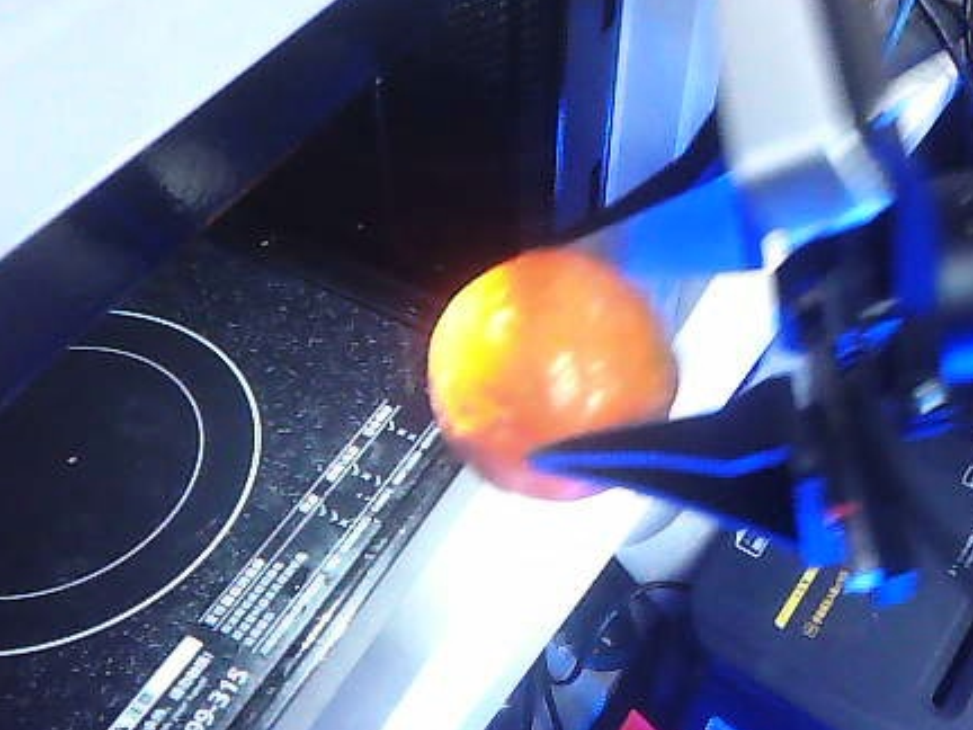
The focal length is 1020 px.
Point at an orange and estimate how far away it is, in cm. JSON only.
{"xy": [548, 350], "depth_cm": 28.1}
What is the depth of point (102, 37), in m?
0.182
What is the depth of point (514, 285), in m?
0.294
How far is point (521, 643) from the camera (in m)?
0.399
